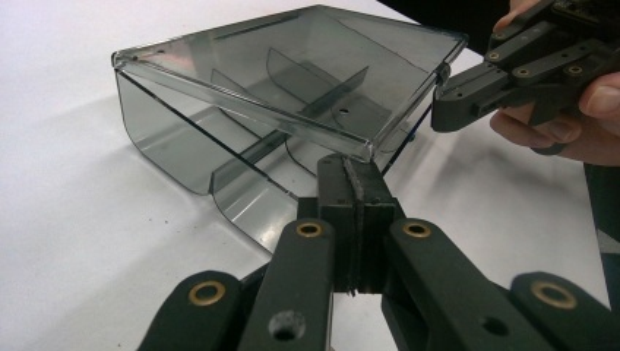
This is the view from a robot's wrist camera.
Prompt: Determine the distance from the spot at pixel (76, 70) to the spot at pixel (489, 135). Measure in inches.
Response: That's roughly 13.4 in.

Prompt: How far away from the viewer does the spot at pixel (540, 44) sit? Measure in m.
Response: The depth is 0.180 m.

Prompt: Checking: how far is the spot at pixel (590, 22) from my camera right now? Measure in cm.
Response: Roughly 16.8 cm.

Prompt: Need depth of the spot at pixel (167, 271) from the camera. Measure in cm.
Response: About 13.2 cm.

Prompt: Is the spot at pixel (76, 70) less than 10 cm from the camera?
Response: nope

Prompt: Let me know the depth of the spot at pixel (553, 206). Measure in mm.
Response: I'd say 254 mm.

